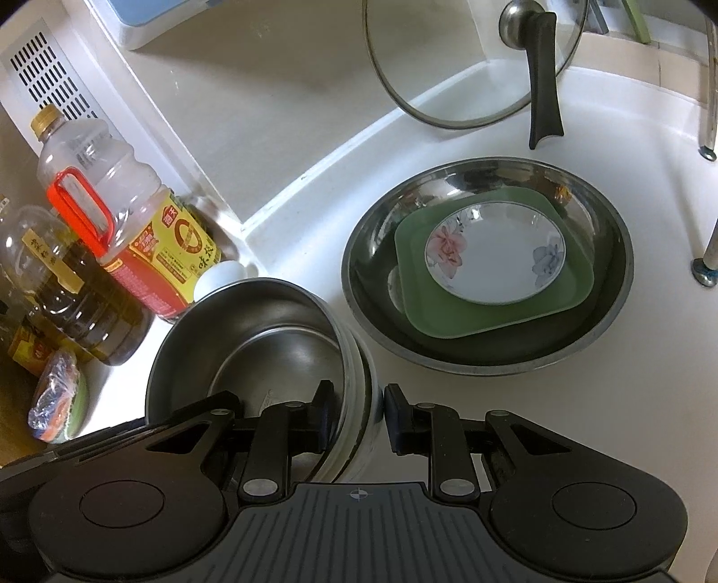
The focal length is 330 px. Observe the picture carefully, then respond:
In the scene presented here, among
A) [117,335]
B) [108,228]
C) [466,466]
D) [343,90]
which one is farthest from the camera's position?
[117,335]

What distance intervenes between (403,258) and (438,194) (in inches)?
2.85

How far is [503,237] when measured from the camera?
238 millimetres

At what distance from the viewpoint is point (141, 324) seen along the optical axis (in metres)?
0.375

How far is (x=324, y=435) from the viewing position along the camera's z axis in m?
0.096

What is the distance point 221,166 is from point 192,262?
106mm

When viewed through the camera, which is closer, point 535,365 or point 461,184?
point 535,365

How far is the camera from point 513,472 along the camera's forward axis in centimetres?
6.1

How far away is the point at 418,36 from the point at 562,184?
278 mm

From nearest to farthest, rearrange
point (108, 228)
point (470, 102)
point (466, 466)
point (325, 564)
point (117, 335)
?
1. point (325, 564)
2. point (466, 466)
3. point (108, 228)
4. point (117, 335)
5. point (470, 102)

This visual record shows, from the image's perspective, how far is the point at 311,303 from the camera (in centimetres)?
14.2

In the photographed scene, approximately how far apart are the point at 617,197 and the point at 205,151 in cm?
37.6

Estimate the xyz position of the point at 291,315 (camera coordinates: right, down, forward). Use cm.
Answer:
(-3.4, 0.3, 16.8)

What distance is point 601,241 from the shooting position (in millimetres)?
185

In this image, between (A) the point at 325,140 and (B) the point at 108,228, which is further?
(A) the point at 325,140

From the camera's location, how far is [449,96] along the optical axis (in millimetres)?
375

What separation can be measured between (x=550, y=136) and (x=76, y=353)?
75.2 cm

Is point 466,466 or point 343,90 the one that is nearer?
point 466,466

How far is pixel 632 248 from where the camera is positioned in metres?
0.161

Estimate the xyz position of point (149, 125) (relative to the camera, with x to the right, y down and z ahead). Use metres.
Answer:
(-0.236, -0.208, 0.281)

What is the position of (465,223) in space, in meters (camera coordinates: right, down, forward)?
(0.085, -0.069, 0.253)

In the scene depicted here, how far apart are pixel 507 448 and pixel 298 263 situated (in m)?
0.292

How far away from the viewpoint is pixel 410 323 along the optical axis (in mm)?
220
